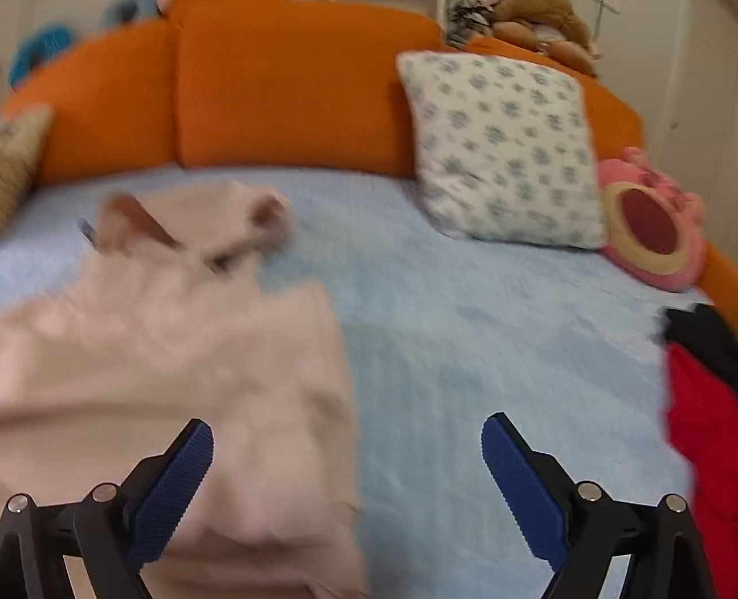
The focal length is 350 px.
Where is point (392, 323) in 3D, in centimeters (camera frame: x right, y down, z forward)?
(2.6, 2.7, 39.6)

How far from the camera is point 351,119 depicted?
70.4 centimetres

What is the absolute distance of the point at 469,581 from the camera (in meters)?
0.171

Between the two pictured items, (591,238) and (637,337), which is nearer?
(637,337)

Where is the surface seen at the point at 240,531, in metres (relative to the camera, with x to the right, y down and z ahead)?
(-0.064, 0.117, 0.141)

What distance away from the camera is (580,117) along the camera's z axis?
57.0cm

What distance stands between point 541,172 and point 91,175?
105.3cm

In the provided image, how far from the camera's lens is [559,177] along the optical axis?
1.895 feet

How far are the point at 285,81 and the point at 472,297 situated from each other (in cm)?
60.0

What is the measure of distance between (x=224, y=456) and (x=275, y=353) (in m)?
0.090

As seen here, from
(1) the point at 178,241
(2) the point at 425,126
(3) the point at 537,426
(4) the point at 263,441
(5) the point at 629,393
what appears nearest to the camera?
(4) the point at 263,441

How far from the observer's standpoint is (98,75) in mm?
546

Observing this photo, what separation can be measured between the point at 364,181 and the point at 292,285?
0.426m

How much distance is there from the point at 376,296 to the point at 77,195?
0.791 metres

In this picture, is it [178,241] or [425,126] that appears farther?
[425,126]

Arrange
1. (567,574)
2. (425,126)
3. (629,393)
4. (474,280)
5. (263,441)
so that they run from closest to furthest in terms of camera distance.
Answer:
(567,574) < (263,441) < (629,393) < (474,280) < (425,126)

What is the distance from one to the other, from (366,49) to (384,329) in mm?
648

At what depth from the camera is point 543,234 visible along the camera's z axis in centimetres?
62.4

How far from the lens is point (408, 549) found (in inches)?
7.41

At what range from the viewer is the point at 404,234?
1.946 ft

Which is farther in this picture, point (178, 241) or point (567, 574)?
point (178, 241)

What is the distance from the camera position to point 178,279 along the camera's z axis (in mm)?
328

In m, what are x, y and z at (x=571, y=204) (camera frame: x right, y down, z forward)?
(0.402, -0.192, 0.595)
